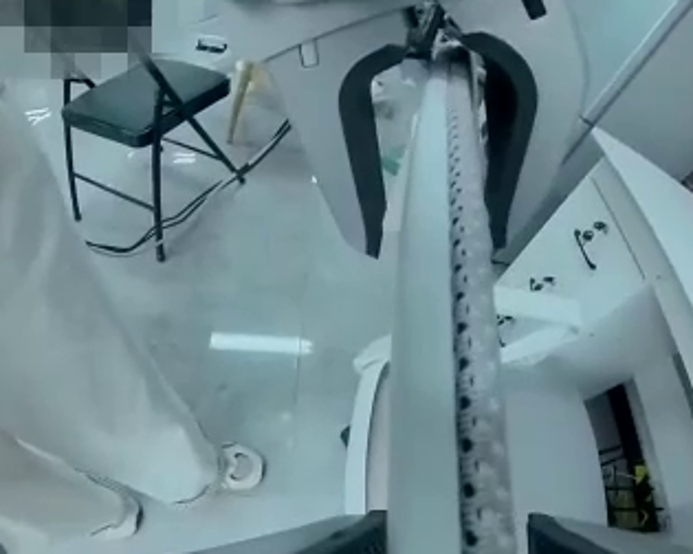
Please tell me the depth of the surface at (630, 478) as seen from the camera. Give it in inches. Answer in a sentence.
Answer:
Relative to the camera, the surface at (630, 478) sits at a depth of 29.6 in.
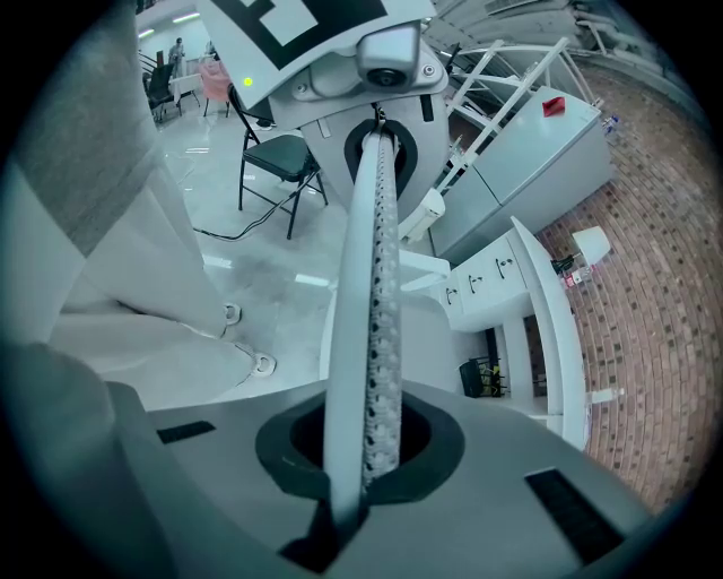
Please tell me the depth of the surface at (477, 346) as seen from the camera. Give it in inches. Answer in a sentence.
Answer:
Relative to the camera, the surface at (477, 346) sits at a depth of 47.4 in.
